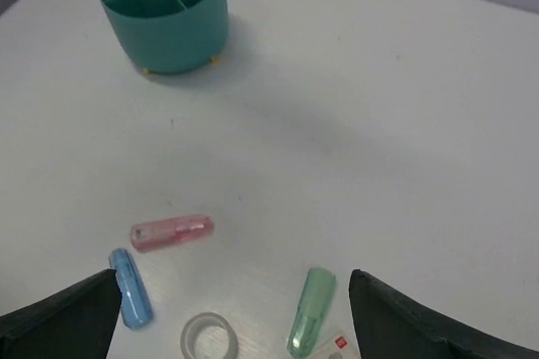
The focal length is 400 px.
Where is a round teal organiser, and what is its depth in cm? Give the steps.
Location: (170, 29)
Edge pixels: (114, 30), (227, 30)
Size in the image = 227 - 114 = 113 px
Physical size ~ 13.5 cm
Distance = focal length * physical size / size in the image = 400 * 13.5 / 113 = 47.8 cm
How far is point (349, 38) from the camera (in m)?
0.526
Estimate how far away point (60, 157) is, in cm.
48.3
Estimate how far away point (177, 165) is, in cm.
46.2
